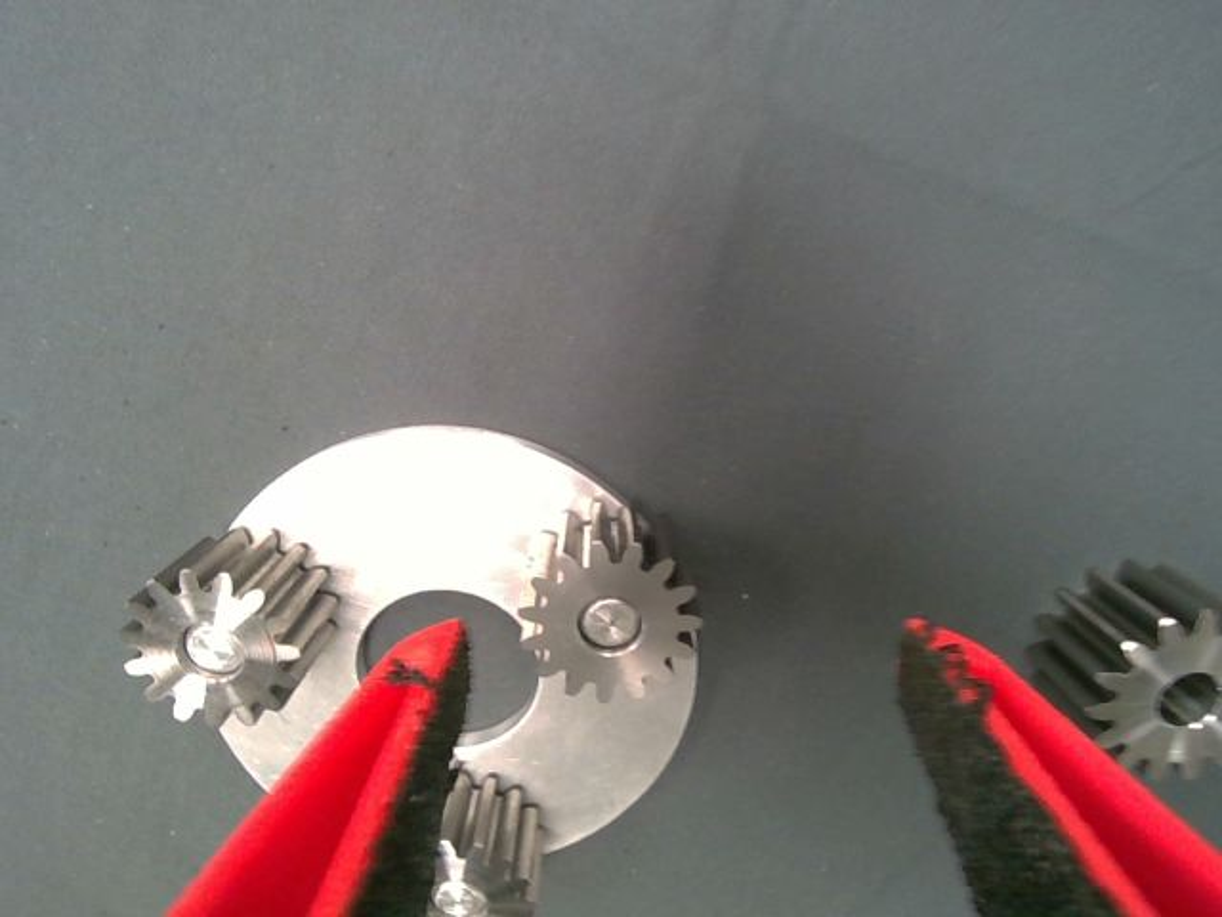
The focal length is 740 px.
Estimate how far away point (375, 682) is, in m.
0.078
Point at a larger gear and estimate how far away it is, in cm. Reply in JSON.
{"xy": [1146, 671], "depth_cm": 17.6}
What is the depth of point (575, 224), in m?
0.185
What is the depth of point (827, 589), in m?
0.213
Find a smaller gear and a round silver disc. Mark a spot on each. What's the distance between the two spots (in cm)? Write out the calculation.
Smaller gear: at (610, 619), depth ≈ 17.4 cm
Round silver disc: at (459, 478), depth ≈ 19.4 cm
Difference in the image plane ≈ 5.2 cm
Depth difference = 19.4 - 17.4 = 2.0 cm
Distance = √(difference in the image plane² + depth difference²) = √(5.2² + 2.0²) = 5.6 cm
